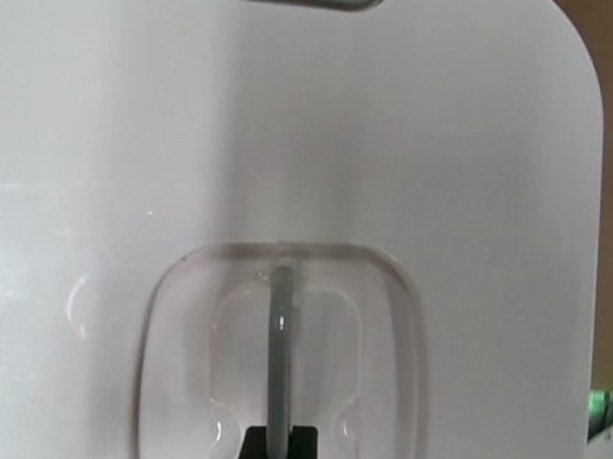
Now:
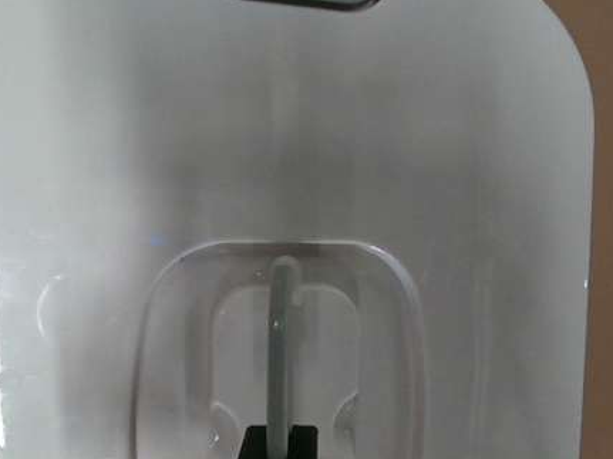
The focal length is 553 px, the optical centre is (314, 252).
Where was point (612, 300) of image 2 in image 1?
out of view
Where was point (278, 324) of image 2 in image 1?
moved
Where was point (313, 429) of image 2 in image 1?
on the gripper
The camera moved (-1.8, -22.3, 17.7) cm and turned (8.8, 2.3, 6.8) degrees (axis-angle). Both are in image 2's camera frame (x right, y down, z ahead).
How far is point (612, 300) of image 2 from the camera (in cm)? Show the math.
Match in image 1: out of view, so can't triangulate
Estimated depth ≈ 38.3 cm
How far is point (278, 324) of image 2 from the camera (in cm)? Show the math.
Match in image 1: it moved, so can't triangulate
Estimated depth ≈ 17.3 cm
